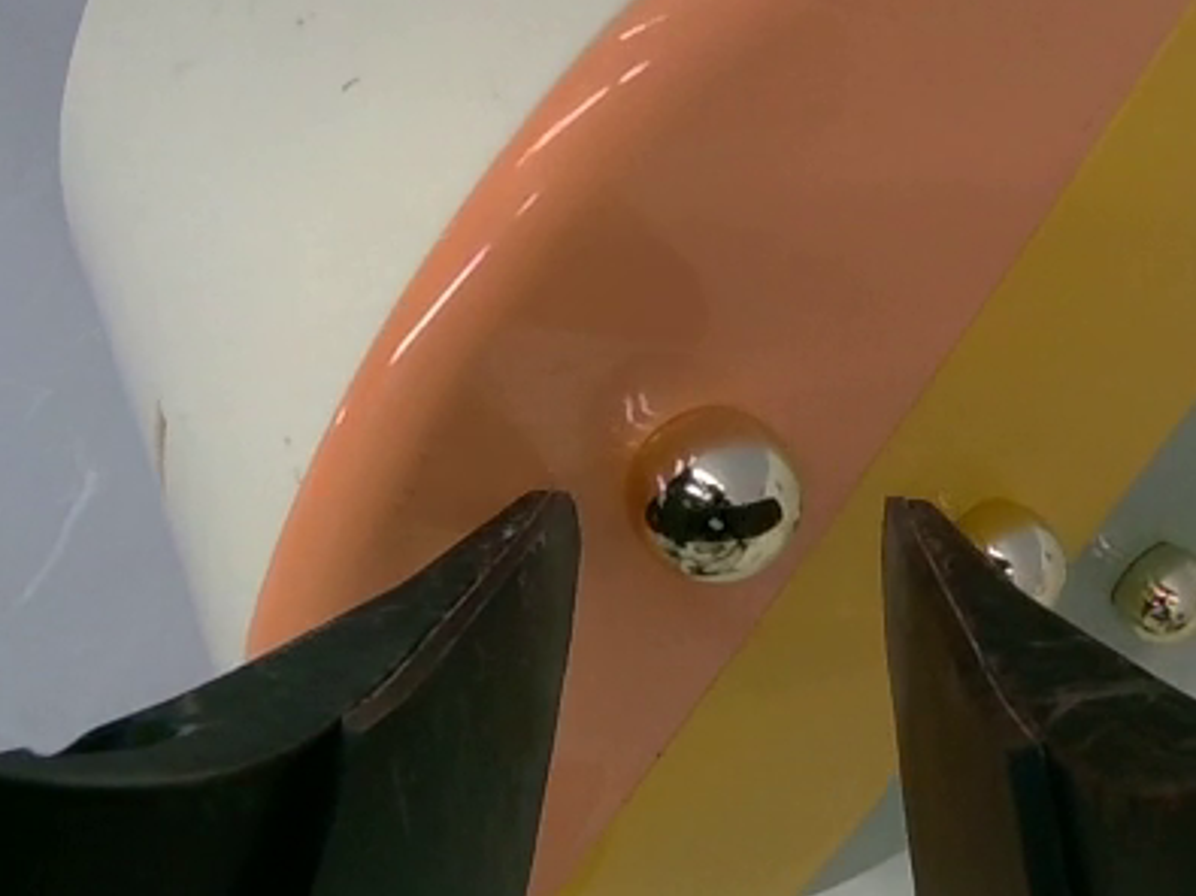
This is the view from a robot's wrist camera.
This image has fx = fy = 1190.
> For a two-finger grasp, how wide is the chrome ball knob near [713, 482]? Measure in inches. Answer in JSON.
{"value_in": 0.9}
